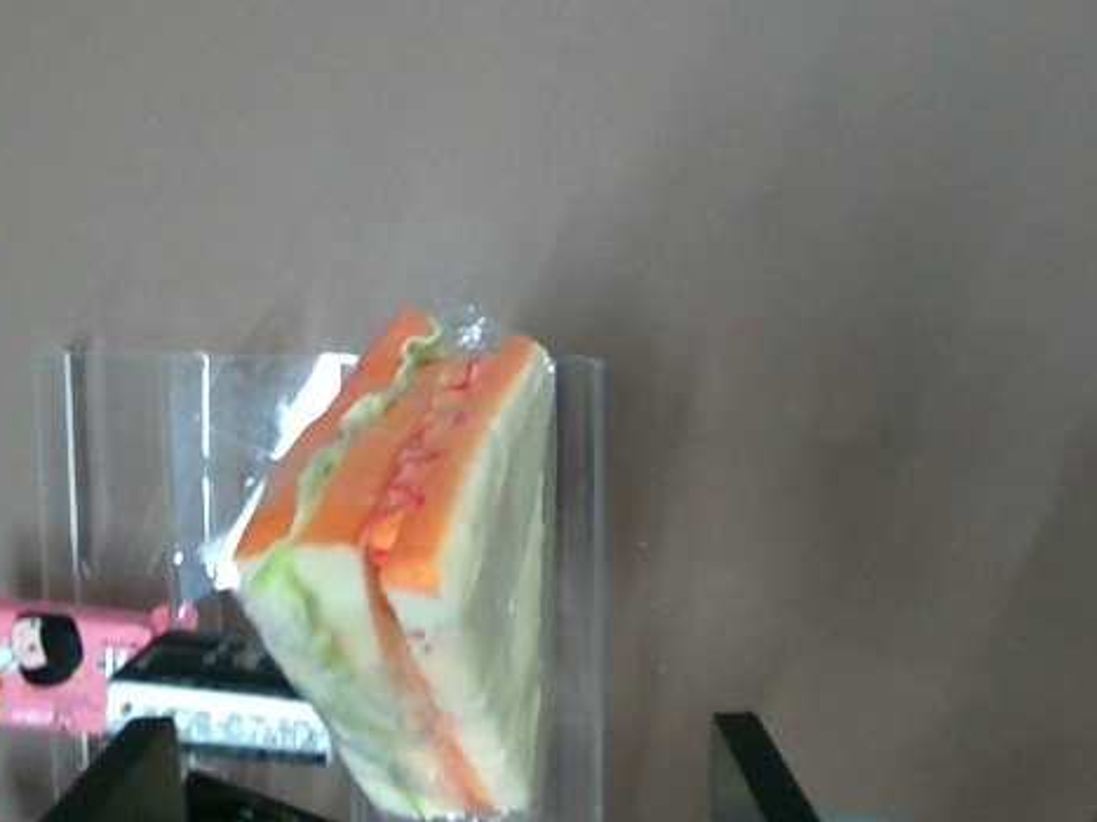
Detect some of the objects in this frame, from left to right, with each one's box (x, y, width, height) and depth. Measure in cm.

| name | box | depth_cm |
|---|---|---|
| black snack package | [106, 632, 225, 129] | 29.0 |
| wrapped sandwich | [233, 312, 319, 508] | 16.8 |

